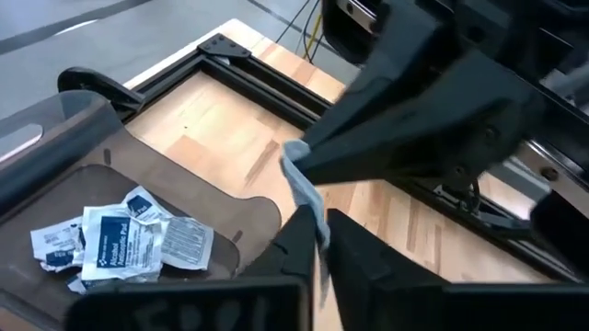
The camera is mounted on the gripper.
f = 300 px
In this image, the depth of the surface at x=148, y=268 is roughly 22cm.
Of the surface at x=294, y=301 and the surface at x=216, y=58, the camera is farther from the surface at x=216, y=58.
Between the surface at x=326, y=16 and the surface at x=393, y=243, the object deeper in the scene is the surface at x=393, y=243.
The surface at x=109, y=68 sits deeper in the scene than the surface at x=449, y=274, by 110cm.
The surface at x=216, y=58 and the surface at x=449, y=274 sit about 43cm from each other.
